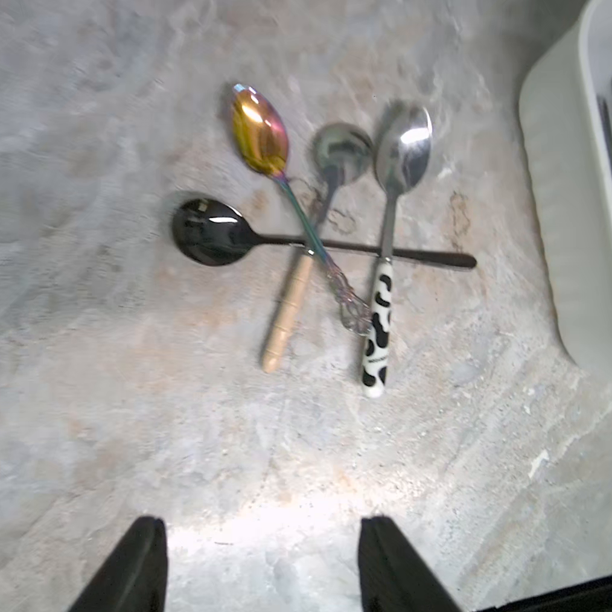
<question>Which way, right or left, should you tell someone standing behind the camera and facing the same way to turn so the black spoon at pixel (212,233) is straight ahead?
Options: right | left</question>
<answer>left</answer>
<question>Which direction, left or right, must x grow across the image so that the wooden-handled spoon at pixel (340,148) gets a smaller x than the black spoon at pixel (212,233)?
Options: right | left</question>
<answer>left</answer>
